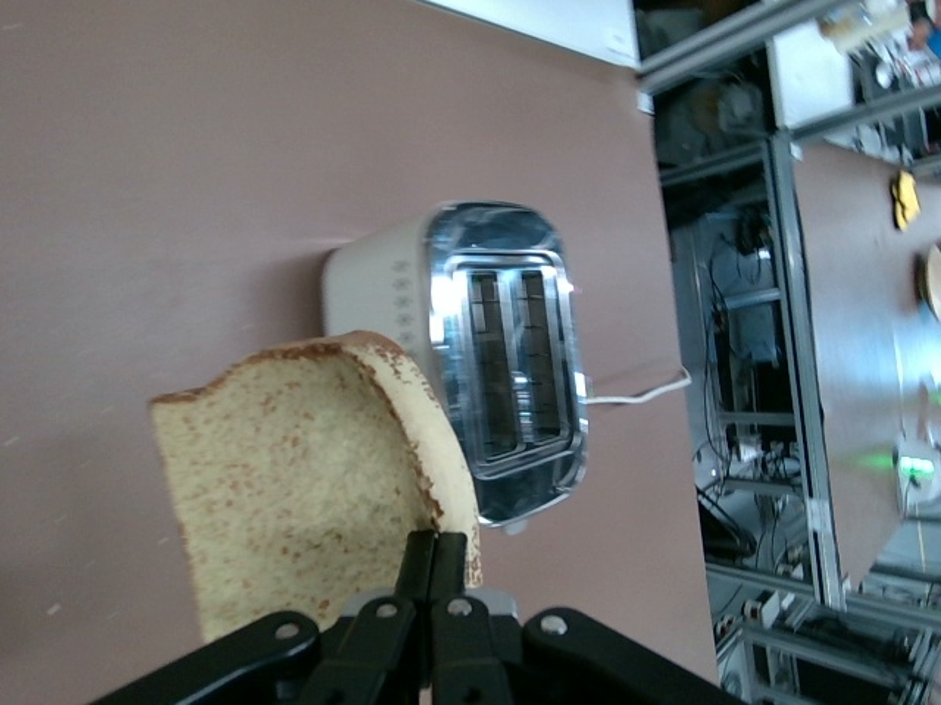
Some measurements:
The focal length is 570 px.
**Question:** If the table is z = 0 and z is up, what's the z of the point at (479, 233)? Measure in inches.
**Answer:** 7.1

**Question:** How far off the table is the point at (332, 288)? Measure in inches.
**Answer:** 1.1

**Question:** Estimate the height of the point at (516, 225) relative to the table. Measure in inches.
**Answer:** 7.2

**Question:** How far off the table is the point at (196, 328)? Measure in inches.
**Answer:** 0.0

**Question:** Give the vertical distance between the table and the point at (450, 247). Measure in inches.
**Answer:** 7.0

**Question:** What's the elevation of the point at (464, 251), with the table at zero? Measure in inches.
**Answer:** 7.1

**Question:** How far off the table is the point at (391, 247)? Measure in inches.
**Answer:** 5.1

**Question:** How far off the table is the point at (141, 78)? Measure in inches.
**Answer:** 0.0

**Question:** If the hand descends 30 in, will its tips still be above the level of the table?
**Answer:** no

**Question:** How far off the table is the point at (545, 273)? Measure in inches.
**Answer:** 7.1

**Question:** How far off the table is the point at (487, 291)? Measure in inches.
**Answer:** 6.9

